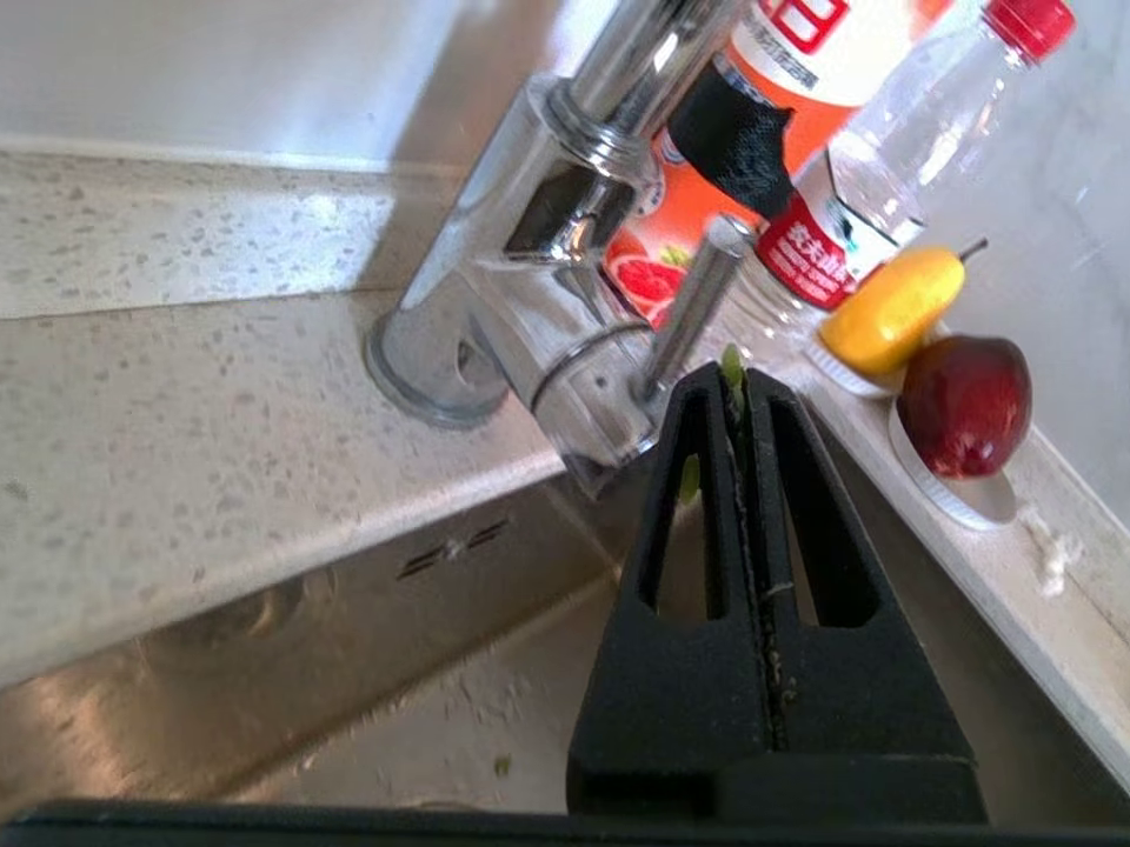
Say which is more distant from the camera: the red apple or the faucet. Reply in plain English. Answer: That's the red apple.
is the red apple over 200 mm wide
Reply YES or NO. Answer: NO
Guess how far the yellow pear is from the lens. (in millimeters) Reply in plain English. Answer: The camera is 478 mm from the yellow pear.
